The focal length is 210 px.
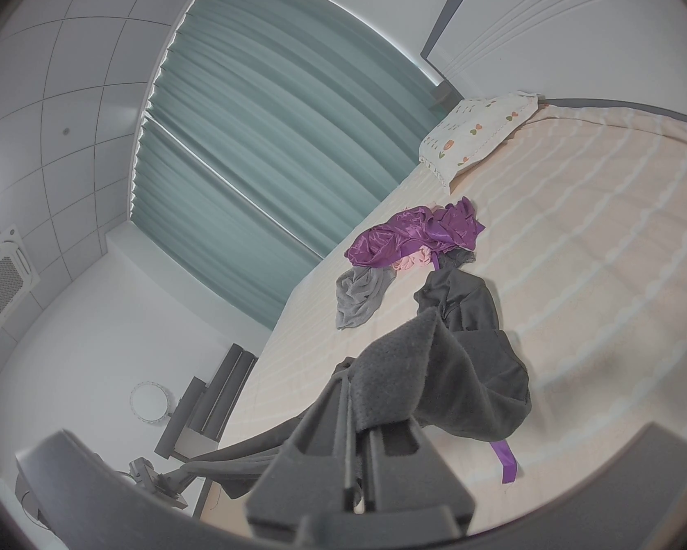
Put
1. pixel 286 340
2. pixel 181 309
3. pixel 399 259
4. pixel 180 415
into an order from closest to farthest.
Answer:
pixel 399 259
pixel 286 340
pixel 180 415
pixel 181 309

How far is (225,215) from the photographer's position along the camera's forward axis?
6.434 ft

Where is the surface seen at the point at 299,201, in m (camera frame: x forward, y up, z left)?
(1.761, 0.631, 0.389)

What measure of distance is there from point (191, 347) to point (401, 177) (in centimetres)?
310.5

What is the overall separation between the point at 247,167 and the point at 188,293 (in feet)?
6.326

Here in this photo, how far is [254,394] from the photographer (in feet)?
3.206

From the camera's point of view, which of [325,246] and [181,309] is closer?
[325,246]

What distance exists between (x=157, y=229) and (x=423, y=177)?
321.5 cm

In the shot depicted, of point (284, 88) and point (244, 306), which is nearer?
point (284, 88)

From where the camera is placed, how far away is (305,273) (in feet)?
7.341

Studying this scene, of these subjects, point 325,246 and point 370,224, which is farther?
point 325,246

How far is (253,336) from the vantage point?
282.6cm

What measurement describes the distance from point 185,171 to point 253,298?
1.700 metres

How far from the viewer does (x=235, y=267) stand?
7.859ft

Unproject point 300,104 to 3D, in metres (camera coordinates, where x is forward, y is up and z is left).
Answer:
(1.279, 1.246, 0.329)

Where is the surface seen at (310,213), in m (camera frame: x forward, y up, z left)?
(1.811, 0.540, 0.296)

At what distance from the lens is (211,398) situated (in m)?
2.072

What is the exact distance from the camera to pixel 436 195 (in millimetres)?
694

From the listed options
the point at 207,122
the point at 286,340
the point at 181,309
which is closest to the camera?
the point at 286,340

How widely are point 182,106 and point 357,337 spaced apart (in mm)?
2411

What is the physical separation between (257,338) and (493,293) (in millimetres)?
3063

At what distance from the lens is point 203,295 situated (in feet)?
8.628

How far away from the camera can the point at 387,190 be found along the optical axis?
1580mm
